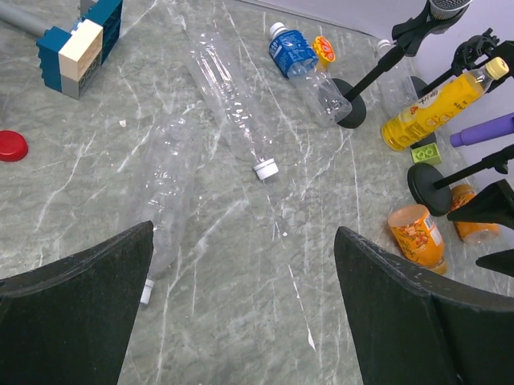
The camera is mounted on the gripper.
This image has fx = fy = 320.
the orange bottle at (x=413, y=226) or the cap at (x=13, y=143) closer to fingers
Answer:
the cap
